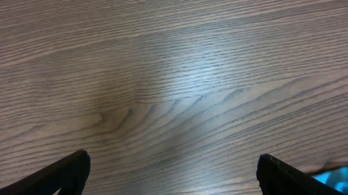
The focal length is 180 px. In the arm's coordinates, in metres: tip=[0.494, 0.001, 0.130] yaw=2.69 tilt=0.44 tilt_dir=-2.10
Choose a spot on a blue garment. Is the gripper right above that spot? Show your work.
Blue garment: at (333, 176)
Going straight down, the gripper lands at: (169, 122)
Gap right in the image ~ 0.224 m
Gap up in the image ~ -0.074 m
Image right, in the arm's axes = (cos(yaw), sin(yaw)) = (cos(2.69), sin(2.69)) = (-0.900, 0.436)
Image up, in the arm's axes = (-sin(yaw), cos(yaw)) = (-0.436, -0.900)
Move = gap right * image right + gap up * image up = 0.224 * (-0.900, 0.436) + (-0.074) * (-0.436, -0.900) = (-0.169, 0.164) m
Target = tip + move = (0.494, 0.001) + (-0.169, 0.164) = (0.325, 0.165) m
Distance to move = sqrt((-0.169)**2 + 0.164**2) = 0.235 m
Lined up (within 0.02 m)? 0.235 >= 0.02, so no
